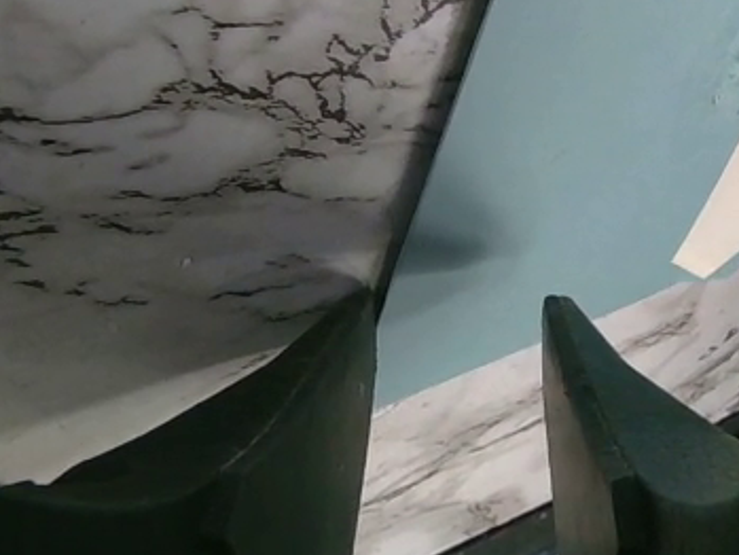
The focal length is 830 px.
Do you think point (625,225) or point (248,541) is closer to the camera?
Point (248,541)
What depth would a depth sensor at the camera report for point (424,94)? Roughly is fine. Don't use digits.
One hundred nineteen millimetres
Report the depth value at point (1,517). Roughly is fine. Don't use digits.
Forty-six millimetres
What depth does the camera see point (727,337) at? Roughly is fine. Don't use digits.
Three hundred eight millimetres
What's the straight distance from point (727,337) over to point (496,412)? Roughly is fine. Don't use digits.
One hundred twenty-eight millimetres
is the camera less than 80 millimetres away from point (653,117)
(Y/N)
N
